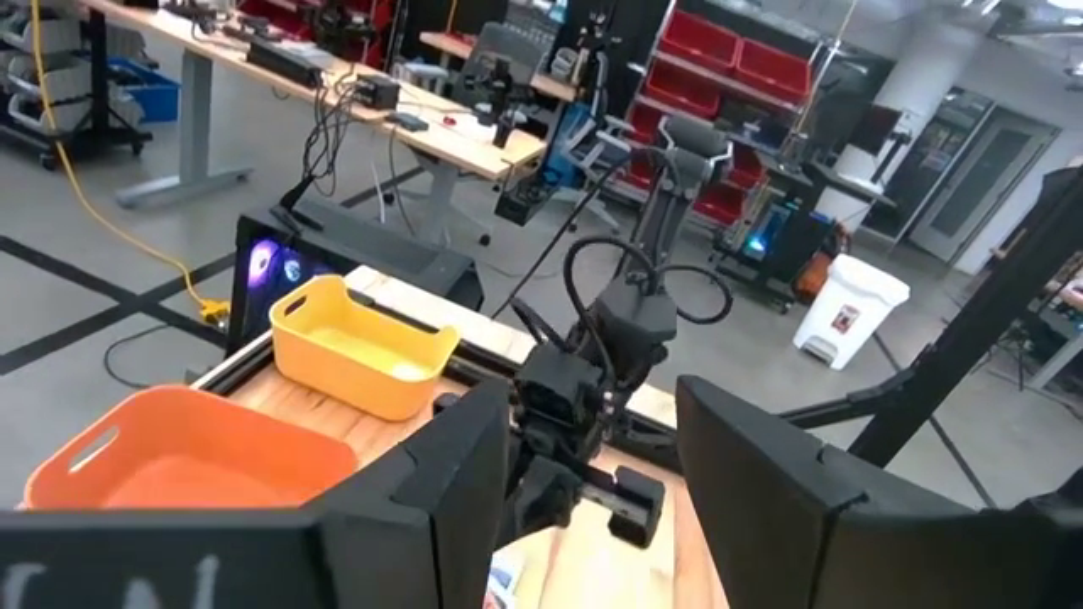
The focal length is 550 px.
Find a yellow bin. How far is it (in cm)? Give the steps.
Location: (340, 362)
Edges: (271, 308), (435, 382)
Size in the image = √((435 − 271)² + (382 − 308)²) = 180 px
True size ≈ 20.9 cm
Distance from the camera = focal length × true size ÷ size in the image = 550 × 20.9 ÷ 180 = 63.9 cm
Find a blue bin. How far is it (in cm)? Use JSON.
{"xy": [156, 95], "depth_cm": 293.4}
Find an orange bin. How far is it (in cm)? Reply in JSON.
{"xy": [178, 450], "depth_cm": 50.1}
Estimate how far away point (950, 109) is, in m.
4.436
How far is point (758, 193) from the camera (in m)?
4.000
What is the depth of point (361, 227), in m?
1.391
